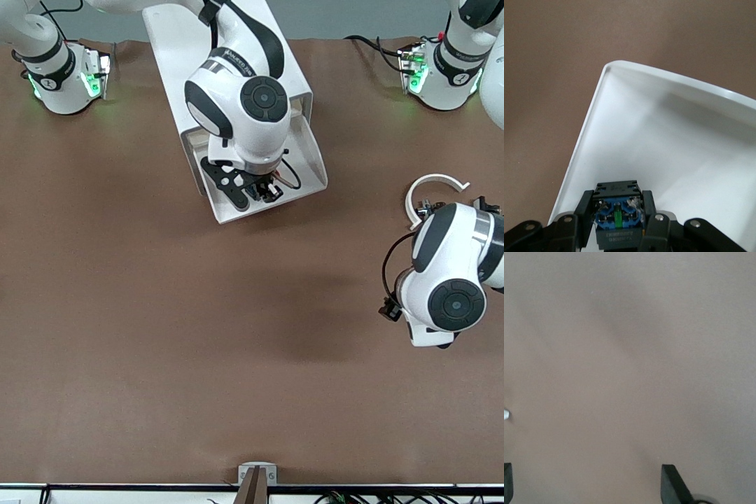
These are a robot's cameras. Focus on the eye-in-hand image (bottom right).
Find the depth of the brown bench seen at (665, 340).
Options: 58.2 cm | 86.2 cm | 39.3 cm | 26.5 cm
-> 26.5 cm
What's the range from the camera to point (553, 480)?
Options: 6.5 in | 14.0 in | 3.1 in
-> 14.0 in
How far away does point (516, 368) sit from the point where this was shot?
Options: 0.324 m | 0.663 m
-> 0.324 m
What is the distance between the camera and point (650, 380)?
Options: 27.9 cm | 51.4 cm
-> 27.9 cm
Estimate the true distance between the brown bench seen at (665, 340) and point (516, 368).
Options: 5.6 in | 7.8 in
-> 7.8 in
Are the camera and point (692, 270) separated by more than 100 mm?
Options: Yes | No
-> Yes
